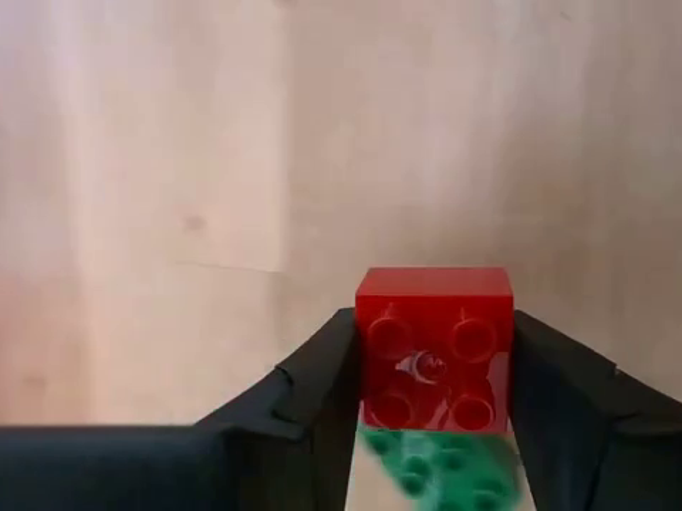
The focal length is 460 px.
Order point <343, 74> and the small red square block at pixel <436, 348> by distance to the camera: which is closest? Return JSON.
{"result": "small red square block at pixel <436, 348>"}
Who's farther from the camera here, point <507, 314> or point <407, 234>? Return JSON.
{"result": "point <407, 234>"}
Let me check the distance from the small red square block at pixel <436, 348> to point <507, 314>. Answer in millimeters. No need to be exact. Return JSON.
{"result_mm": 15}
